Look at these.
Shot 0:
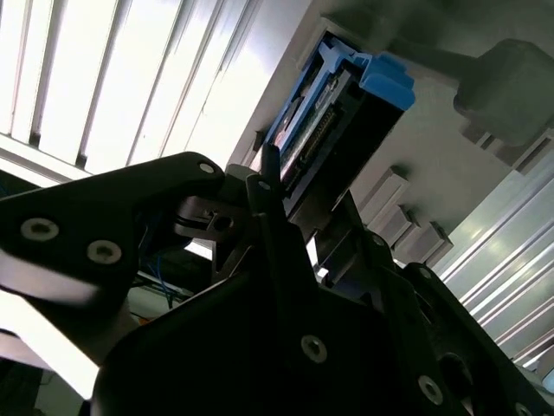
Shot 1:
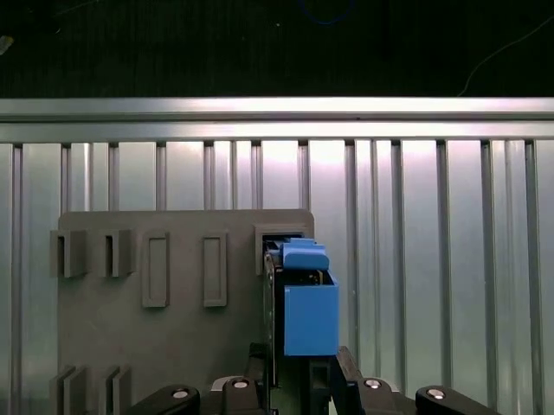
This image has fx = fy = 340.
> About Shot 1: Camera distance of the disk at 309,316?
12.3 cm from the camera.
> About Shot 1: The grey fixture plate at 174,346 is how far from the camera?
It's 27.4 cm away.
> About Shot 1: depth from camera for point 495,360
Maybe 29.1 cm.
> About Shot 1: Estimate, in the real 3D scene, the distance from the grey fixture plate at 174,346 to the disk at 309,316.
It comes to 19.2 cm.
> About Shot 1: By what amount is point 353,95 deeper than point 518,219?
My estimate is 77.5 cm.
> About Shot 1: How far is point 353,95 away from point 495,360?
They're about 92.2 cm apart.
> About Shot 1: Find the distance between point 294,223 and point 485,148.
roughly 18.1 cm
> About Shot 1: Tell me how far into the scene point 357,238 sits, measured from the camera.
The depth is 28.8 cm.
